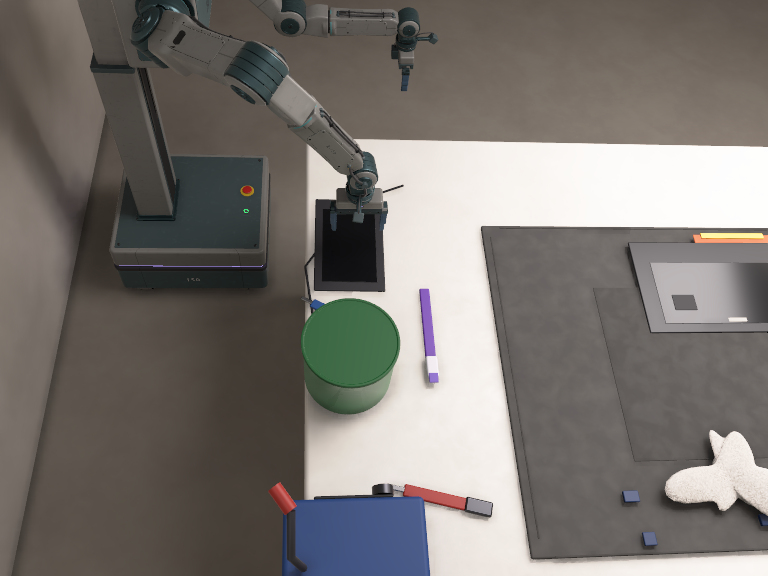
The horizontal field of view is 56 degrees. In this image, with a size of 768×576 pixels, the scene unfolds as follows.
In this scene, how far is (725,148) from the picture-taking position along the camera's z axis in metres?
2.193

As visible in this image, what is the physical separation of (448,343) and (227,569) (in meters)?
1.016

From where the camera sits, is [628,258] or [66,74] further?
[66,74]

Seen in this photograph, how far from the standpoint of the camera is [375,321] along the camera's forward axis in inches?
62.31

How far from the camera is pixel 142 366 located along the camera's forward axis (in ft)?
8.090

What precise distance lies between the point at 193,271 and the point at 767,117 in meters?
2.714

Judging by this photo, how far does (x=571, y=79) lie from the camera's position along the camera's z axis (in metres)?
3.409

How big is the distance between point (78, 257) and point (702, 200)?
7.004ft

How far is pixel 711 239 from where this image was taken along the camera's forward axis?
196.5cm

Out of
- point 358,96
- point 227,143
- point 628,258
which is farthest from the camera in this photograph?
point 358,96

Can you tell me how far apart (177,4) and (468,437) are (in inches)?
46.78

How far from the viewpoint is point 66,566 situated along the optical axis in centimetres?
211.7

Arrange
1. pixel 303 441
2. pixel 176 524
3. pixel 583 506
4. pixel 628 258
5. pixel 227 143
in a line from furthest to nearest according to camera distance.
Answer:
pixel 227 143, pixel 303 441, pixel 176 524, pixel 628 258, pixel 583 506

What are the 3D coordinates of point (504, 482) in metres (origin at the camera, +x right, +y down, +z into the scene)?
(0.265, 0.428, 1.590)

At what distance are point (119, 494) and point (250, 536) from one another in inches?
16.92

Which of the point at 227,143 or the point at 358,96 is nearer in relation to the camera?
the point at 227,143

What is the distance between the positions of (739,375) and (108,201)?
7.468 feet

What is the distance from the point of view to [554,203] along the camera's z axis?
2.022 metres

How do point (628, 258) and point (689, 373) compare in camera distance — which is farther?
point (628, 258)

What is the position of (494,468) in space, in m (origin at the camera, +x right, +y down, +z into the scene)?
(0.246, 0.401, 1.605)

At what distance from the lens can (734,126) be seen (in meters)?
3.334

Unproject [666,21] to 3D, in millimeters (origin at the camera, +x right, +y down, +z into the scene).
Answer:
(1448, -1366, 3700)

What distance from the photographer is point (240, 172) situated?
2.614m
